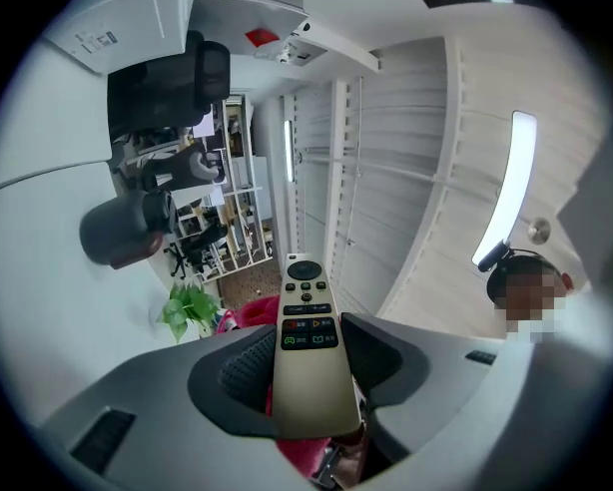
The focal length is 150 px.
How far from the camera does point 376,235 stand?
7.210 feet

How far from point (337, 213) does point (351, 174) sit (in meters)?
0.76

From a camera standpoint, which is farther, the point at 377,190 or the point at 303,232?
the point at 303,232

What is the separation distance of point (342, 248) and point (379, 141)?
201.1cm

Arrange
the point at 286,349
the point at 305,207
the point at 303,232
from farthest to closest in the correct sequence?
the point at 303,232 → the point at 305,207 → the point at 286,349

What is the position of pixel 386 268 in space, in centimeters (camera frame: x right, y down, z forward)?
(128.2, 38.0, 223.1)

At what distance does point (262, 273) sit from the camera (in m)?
5.29

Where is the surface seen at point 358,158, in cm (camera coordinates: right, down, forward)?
(76.4, -127.6, 194.7)

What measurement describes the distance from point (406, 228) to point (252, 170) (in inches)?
116.91

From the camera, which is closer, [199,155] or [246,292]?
[199,155]

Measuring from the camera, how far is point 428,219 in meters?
1.30

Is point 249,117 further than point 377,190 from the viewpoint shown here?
Yes

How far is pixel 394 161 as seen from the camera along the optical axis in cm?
155.1

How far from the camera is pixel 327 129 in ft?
7.04

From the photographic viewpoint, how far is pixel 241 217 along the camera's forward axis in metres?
3.24

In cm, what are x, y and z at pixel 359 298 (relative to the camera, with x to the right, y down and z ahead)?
(113.8, 114.7, 303.1)

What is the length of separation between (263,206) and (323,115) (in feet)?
10.37

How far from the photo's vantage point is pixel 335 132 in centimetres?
185.5

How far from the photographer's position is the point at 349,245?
279.6 cm

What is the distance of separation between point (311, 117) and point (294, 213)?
2.39 metres

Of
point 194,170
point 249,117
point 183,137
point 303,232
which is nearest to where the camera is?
point 194,170

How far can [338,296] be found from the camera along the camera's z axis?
374.6cm

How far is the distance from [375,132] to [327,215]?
1516 millimetres
